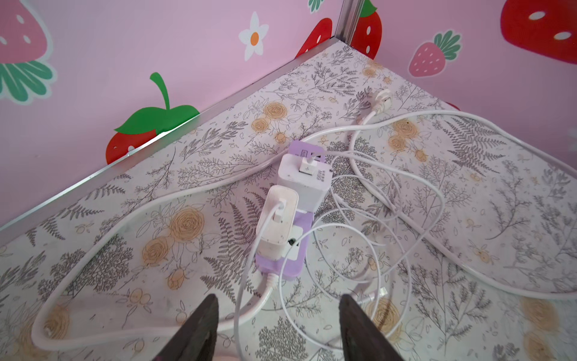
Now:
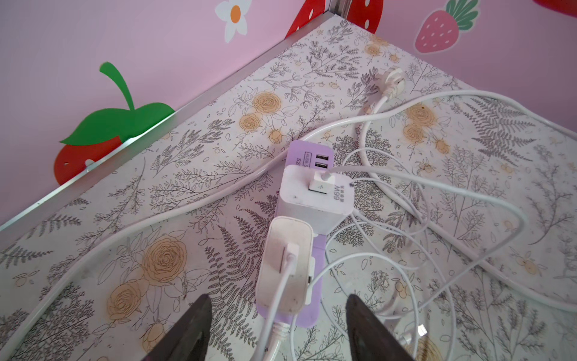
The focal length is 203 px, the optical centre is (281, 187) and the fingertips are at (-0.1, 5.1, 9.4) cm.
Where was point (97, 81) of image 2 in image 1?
[144, 85]
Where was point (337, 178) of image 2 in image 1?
[319, 164]
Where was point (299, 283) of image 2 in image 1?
[285, 226]
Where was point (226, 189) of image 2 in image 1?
[238, 175]
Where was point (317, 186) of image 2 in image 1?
[304, 168]
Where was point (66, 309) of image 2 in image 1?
[113, 252]
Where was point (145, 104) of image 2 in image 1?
[178, 106]
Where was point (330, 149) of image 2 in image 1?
[323, 149]
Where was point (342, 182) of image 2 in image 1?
[324, 168]
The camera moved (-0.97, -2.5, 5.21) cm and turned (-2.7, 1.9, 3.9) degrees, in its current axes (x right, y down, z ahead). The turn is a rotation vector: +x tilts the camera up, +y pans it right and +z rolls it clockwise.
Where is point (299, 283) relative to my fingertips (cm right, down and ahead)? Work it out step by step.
In image 1: (285, 226)
Lens distortion: small
With the camera's turn undone = (285, 226) rotated by (2.7, -1.9, -3.9) degrees = (281, 216)
Parallax in y = 216 - 283 = -67 px
Pixels from centre = 216 - 187 = 29 px
Depth = (focal length * move down - pixels from centre * move ahead) / parallax = (203 * (-2.5) - 29 * 5.21) / (-67) = (-507.5 - 151.09) / (-67) = -658.59 / (-67) = 9.8 cm
Right of the camera ~ 0.9 cm
Down from the camera ~ 4.3 cm
Offset = (right, down, depth) - fingertips = (0.9, 4.3, 9.8) - (-0.1, 5.1, 9.4) = (1.0, -0.8, 0.4) cm
Between the fingers? maybe
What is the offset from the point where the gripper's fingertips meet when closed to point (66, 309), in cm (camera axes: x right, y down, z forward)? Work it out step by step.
In image 1: (113, 252)
Lens distortion: small
With the camera's turn undone = (113, 252) rotated by (2.7, -1.9, -3.9) degrees = (109, 255)
Parallax in y = 255 - 309 = -54 px
Pixels from centre = 255 - 187 = 68 px
Depth = (focal length * move down - pixels from centre * move ahead) / parallax = (203 * (-2.5) - 68 * 5.21) / (-54) = (-507.5 - 354.28) / (-54) = -861.78 / (-54) = 16.0 cm
Right of the camera ~ -17.1 cm
Down from the camera ~ 9.0 cm
Offset = (right, down, depth) - fingertips = (-17.1, 9.0, 16.0) - (-0.1, 5.1, 9.4) = (-17.0, 3.9, 6.6) cm
Between the fingers? no
